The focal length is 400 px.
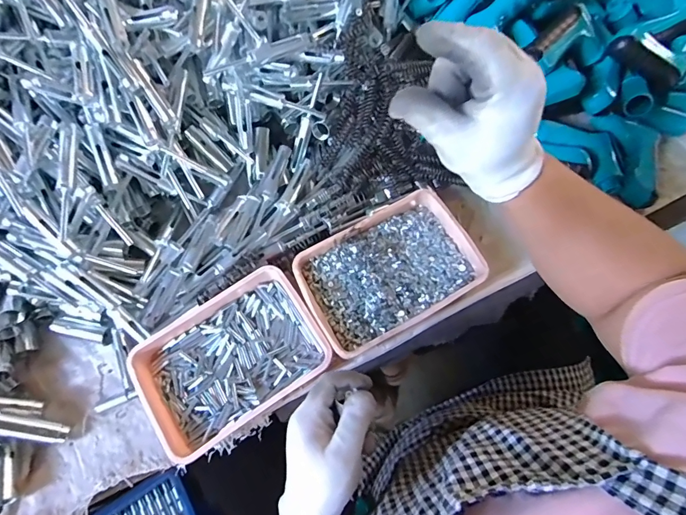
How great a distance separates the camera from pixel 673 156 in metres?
0.544

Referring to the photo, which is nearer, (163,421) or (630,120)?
(163,421)

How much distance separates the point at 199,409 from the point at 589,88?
626 mm

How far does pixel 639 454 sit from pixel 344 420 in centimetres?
19.3

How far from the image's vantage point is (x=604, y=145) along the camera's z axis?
530 millimetres

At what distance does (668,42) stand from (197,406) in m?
0.772

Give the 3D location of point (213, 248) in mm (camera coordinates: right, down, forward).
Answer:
(-164, -12, 511)

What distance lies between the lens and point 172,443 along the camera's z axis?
1.396ft

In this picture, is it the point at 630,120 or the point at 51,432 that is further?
the point at 630,120

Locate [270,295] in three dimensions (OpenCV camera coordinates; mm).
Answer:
(-88, 46, 492)

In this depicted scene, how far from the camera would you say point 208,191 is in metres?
0.539

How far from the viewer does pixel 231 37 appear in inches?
19.17

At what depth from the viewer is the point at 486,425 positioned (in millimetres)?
341

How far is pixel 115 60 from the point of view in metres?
0.436

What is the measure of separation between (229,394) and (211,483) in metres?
0.201

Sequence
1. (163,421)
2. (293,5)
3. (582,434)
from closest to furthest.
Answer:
1. (582,434)
2. (163,421)
3. (293,5)

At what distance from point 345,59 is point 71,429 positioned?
1.801 ft

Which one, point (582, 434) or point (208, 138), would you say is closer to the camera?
point (582, 434)

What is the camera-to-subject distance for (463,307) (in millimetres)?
481

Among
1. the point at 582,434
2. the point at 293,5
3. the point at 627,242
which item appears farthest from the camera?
the point at 293,5

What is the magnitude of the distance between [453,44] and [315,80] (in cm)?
30.5

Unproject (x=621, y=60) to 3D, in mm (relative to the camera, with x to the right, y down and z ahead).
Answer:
(366, -258, 532)

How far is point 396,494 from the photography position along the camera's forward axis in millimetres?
354
